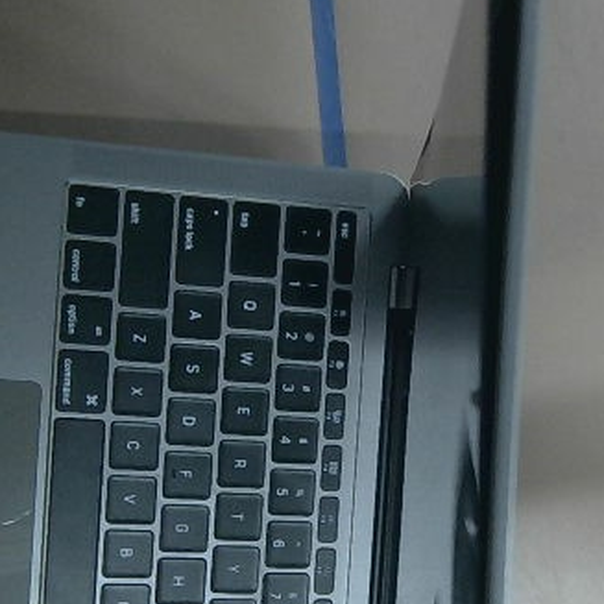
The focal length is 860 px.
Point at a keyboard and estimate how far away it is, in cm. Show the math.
Location: (202, 462)
Opposite edges: (48, 504), (345, 521)
Apparent size = sqrt((345 - 48)**2 + (521 - 504)**2) = 297 px
True size ~ 9.8 cm
Distance = focal length * true size / apparent size = 860 * 9.8 / 297 = 28.4 cm
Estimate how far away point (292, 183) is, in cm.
29.6
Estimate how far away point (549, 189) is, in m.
0.384
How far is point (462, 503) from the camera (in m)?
0.133
